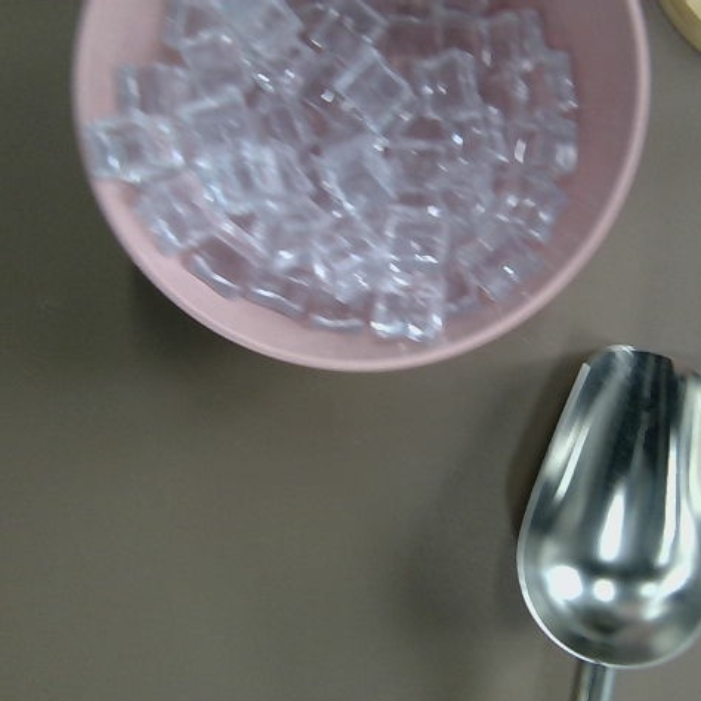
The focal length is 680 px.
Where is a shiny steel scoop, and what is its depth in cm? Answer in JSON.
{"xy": [621, 540], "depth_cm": 32.9}
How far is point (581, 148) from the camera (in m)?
0.272
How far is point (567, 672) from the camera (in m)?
0.361
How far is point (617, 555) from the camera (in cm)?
32.9
